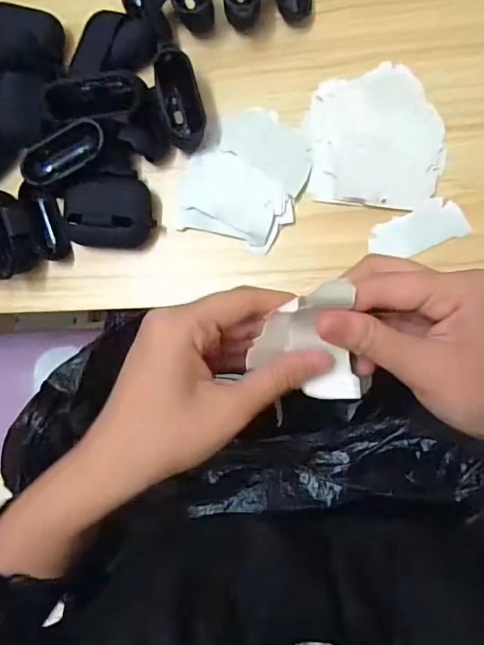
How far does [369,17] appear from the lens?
0.36m

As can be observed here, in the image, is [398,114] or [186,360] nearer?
[186,360]

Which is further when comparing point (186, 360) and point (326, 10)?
point (326, 10)

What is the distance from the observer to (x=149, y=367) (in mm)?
210

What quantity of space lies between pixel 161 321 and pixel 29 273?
215 mm

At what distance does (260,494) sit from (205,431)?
5.37 inches

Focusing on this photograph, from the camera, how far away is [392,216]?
0.35 metres

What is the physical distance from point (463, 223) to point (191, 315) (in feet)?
0.77

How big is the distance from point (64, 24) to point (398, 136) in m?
0.27

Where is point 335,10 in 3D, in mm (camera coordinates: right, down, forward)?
(70, -233, 366)

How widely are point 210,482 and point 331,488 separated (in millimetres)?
82

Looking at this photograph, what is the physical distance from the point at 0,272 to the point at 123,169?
115 mm

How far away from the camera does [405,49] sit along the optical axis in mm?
360

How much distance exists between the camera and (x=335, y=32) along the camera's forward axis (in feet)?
1.20

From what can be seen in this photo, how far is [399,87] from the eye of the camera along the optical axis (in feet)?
1.15

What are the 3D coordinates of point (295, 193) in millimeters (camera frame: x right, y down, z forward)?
(39, -94, 356)

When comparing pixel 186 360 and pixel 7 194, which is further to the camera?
pixel 7 194

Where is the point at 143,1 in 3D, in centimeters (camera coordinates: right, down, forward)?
(-7.4, -24.3, 37.1)

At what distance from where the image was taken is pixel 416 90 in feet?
1.15

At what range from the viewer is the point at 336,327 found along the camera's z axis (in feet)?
0.73

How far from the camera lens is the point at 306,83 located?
36.5 centimetres
